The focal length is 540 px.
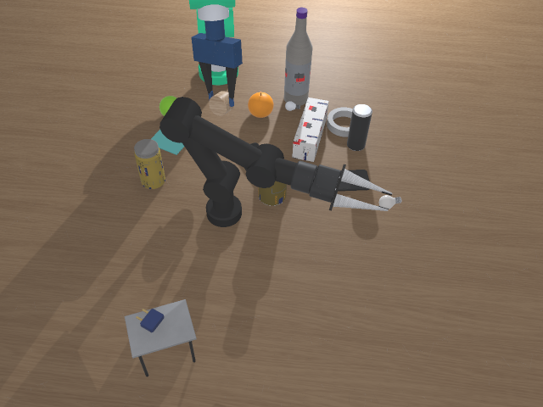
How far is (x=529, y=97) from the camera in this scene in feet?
5.666

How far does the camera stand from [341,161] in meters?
1.525

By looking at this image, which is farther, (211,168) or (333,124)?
(333,124)

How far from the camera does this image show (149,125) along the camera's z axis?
63.26 inches

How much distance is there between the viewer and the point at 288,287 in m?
1.256

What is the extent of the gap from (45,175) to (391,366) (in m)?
1.022

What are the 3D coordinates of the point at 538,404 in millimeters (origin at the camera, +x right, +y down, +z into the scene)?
(533, 401, 1094)

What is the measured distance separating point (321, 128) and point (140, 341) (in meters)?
0.810

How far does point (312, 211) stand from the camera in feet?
4.609

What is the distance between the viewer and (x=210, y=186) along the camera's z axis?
126.5 cm

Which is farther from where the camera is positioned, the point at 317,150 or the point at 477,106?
the point at 477,106

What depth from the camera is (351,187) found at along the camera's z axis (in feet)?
4.758

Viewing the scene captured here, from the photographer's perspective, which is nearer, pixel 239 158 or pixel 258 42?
pixel 239 158

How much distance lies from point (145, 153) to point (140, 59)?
0.610m

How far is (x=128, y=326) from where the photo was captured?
105.4 cm

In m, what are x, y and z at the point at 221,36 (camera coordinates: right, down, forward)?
(-0.122, -0.412, 1.329)

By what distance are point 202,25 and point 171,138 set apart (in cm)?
55.9
